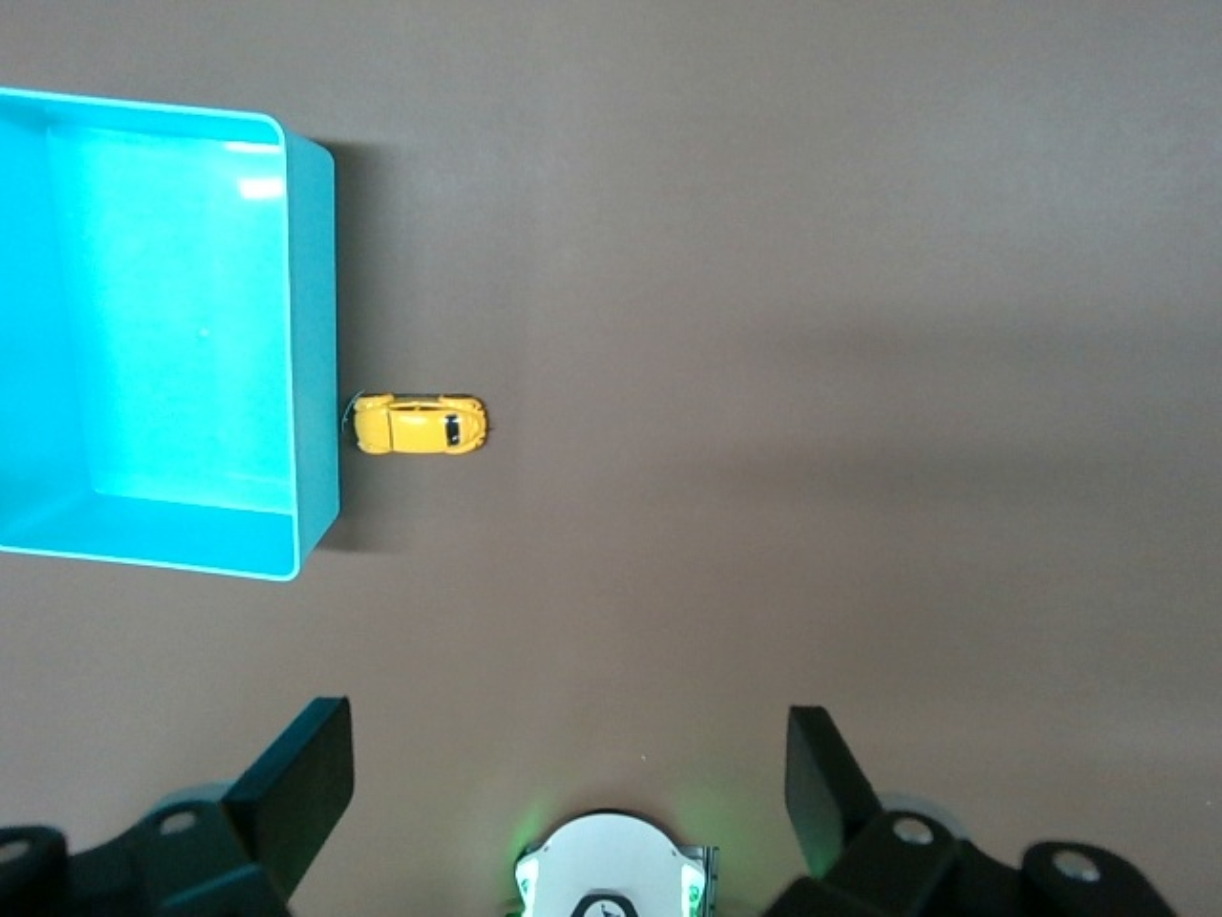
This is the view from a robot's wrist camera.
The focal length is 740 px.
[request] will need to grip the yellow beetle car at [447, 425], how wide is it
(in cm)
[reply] Close to 4.5 centimetres.
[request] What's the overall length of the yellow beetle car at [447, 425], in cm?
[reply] About 10.6 centimetres, I think.
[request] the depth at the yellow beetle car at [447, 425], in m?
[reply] Depth: 0.596 metres.
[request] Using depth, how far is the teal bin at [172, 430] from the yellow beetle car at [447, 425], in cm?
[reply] Roughly 24.7 centimetres.
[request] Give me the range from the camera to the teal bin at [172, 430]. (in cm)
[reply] The depth is 63.0 centimetres.
